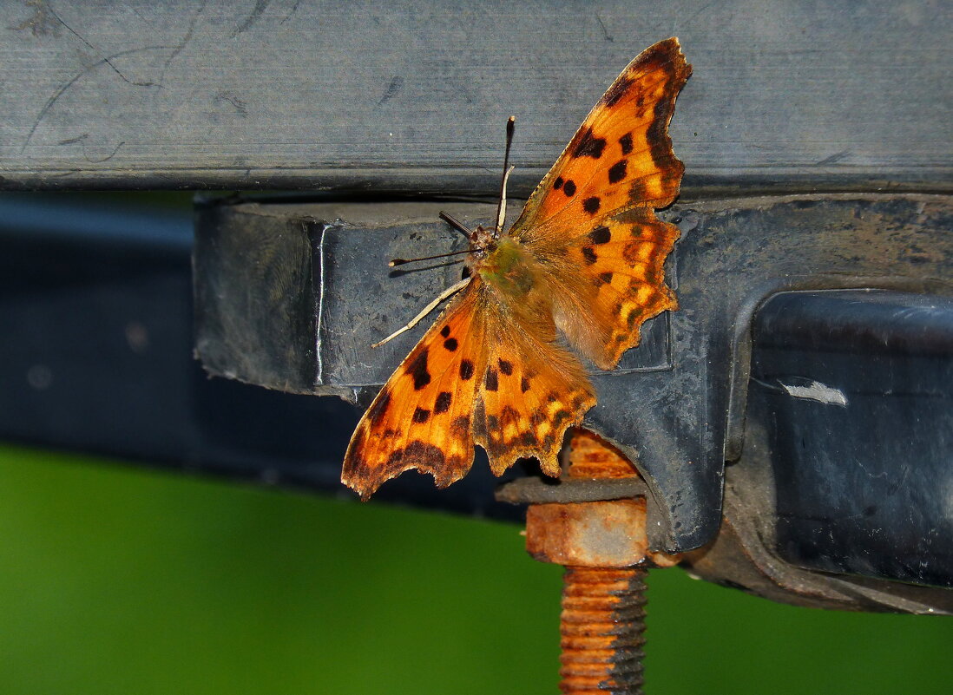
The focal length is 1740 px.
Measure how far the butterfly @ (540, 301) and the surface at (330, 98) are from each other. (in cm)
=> 3.8
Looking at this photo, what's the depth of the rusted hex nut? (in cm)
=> 15.5
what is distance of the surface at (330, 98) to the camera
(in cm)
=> 14.4
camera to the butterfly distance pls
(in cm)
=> 17.2
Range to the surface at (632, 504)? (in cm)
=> 15.5
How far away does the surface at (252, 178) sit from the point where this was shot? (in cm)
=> 14.5
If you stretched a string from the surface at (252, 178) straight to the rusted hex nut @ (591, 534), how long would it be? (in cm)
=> 4.4
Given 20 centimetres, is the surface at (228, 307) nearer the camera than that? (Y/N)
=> Y
